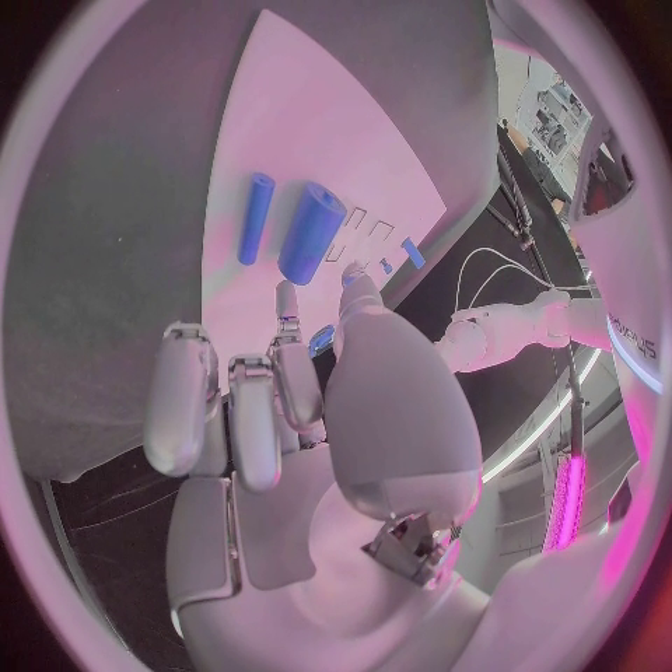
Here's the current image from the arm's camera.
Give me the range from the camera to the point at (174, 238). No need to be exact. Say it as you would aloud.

nine centimetres

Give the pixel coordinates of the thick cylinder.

(312, 233)

